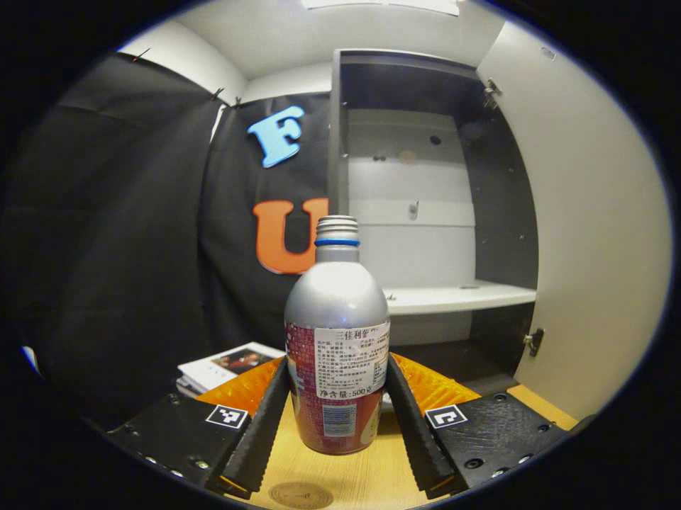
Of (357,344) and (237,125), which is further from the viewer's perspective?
(237,125)

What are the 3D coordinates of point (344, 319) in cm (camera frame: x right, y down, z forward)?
(0.2, 3.3, 9.8)

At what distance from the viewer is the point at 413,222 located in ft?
1.754

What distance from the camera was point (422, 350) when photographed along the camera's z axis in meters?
0.481

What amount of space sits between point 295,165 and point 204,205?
15.64 inches

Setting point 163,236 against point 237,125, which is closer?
point 163,236

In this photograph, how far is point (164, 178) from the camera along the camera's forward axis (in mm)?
598

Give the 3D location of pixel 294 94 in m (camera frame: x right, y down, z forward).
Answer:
(-0.243, -0.942, 0.876)

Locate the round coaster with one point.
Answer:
(299, 494)

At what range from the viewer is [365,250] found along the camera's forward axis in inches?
21.70

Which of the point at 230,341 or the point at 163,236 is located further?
the point at 230,341

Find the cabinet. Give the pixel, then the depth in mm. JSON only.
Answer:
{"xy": [417, 212], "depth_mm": 535}

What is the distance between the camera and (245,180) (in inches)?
31.45

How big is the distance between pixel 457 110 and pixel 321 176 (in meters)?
0.540

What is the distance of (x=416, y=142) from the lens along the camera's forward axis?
554 mm

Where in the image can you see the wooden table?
(382, 474)

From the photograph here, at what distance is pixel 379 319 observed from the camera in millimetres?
106

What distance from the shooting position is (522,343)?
27.3 cm

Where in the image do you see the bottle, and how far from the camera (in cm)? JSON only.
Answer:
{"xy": [338, 341], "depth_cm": 9.7}

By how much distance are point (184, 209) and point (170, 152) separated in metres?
0.275

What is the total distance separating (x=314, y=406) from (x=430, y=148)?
0.688 metres
